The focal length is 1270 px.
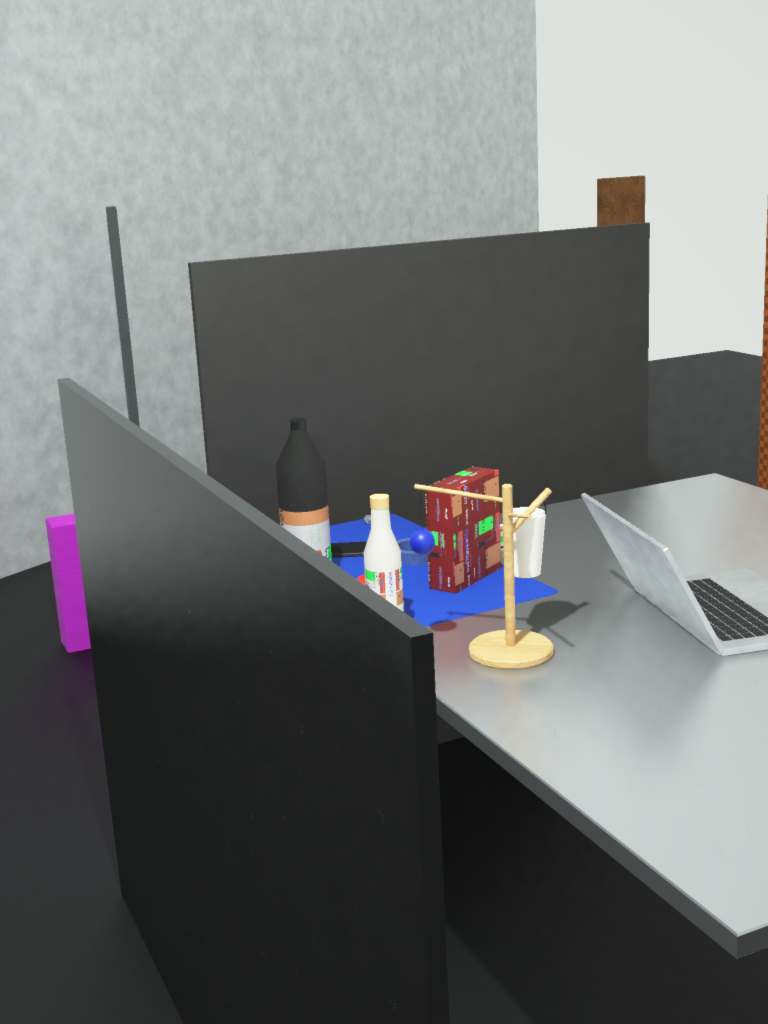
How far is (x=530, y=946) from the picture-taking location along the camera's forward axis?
2314 mm

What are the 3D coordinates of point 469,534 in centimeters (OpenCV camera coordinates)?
(15.2, 4.0, 224.8)

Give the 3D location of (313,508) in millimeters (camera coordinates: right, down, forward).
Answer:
(-124, -6, 2227)

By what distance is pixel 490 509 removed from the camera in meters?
2.30

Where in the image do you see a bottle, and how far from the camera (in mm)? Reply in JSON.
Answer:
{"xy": [303, 489], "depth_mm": 2212}

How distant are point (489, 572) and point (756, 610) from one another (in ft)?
1.61

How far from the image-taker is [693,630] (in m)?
1.99

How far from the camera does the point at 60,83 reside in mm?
4416

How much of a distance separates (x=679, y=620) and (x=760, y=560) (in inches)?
14.65

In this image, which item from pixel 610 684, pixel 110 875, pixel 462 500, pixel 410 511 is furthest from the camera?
pixel 410 511

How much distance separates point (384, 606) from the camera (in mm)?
1073

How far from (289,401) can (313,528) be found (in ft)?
1.84

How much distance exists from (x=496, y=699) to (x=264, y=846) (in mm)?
453

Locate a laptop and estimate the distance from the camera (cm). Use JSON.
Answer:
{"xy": [669, 592], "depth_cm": 197.7}

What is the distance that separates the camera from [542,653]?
6.324 ft

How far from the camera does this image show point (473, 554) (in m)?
2.27

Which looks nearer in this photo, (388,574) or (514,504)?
(388,574)

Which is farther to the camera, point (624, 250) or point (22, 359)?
point (22, 359)

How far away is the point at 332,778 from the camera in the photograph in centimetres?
123.3
